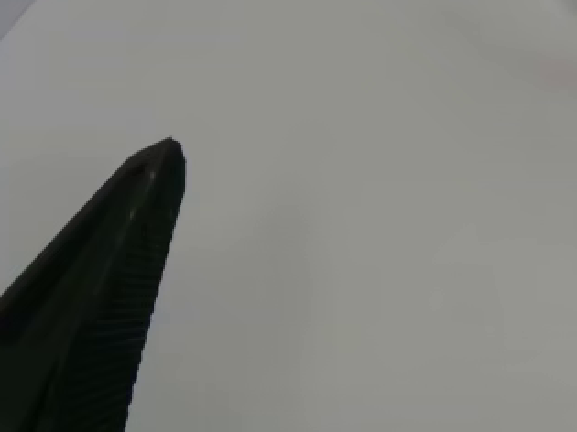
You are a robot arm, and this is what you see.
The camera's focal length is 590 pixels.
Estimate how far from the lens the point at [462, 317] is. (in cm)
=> 25.6 cm
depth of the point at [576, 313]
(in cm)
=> 25.0 cm
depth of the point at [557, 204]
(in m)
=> 0.294 m
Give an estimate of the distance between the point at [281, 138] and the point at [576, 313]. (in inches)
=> 7.3 in
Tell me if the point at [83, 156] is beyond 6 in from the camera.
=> yes
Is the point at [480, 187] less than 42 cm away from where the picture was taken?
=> yes
